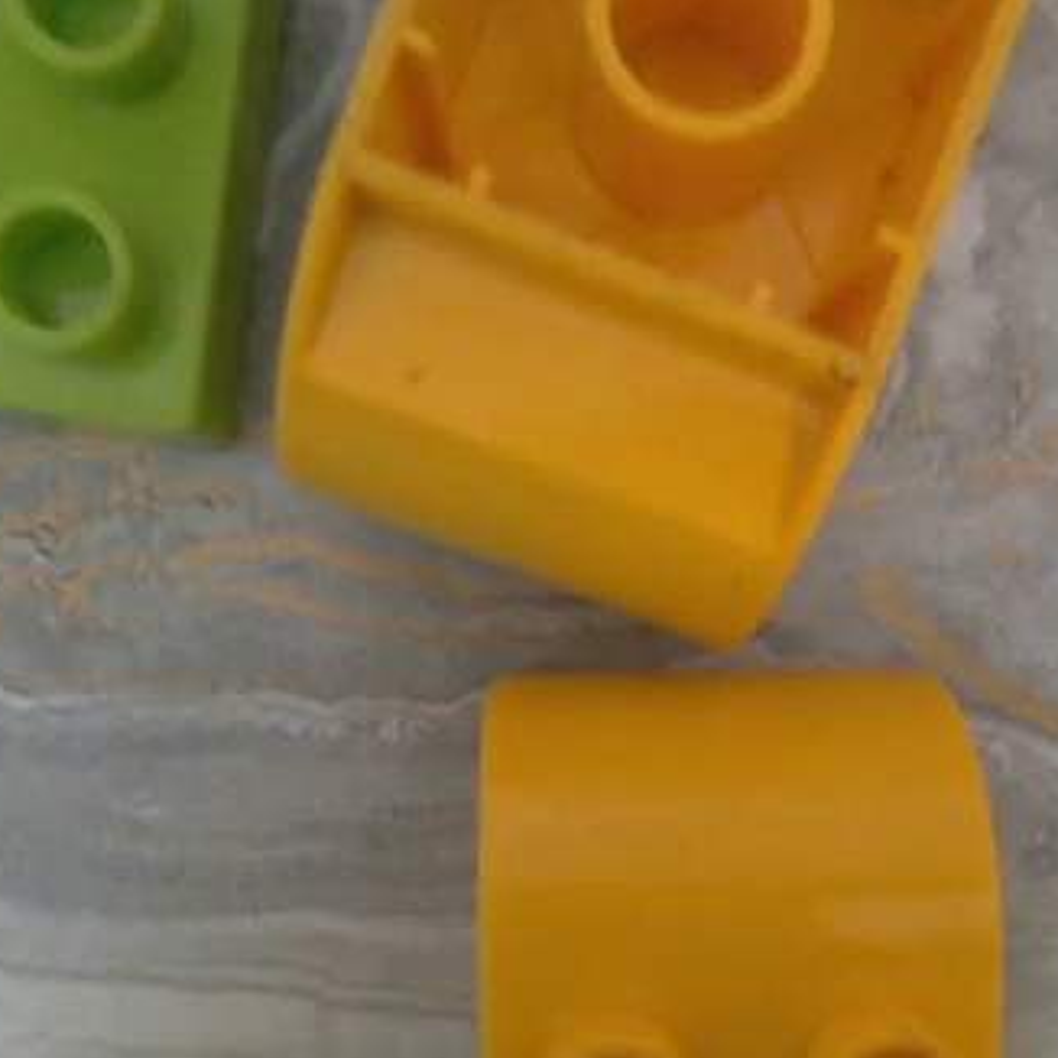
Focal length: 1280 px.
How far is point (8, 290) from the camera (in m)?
0.07
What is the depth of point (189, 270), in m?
0.08
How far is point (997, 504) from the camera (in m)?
0.09
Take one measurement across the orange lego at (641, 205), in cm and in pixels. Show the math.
Real size: about 3.1 cm
Endpoints: (353, 99), (910, 305)
Size in pixels = sqrt((910 - 353)^2 + (305 - 99)^2) = 594 px
